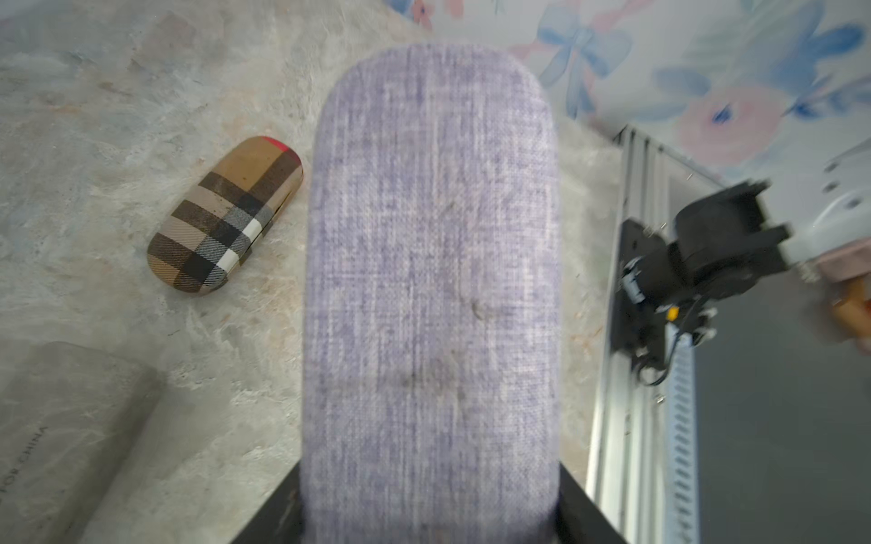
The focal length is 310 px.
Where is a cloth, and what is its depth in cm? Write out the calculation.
Pixel: (431, 341)
Edges: (306, 293), (559, 295)
Apparent size = √((559 − 306)² + (295 − 293)²) = 253 px
Real size ≈ 5.6 cm
Depth = focal length × real size ÷ apparent size = 310 × 5.6 ÷ 253 = 6.9 cm
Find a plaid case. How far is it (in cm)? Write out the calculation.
Pixel: (225, 214)
Edges: (169, 284), (283, 143)
Apparent size = √((283 − 169)² + (284 − 143)²) = 181 px
Real size ≈ 15.7 cm
Depth = focal length × real size ÷ apparent size = 310 × 15.7 ÷ 181 = 26.9 cm
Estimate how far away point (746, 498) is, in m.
0.340
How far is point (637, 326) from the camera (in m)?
0.381
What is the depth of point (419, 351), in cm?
6.4
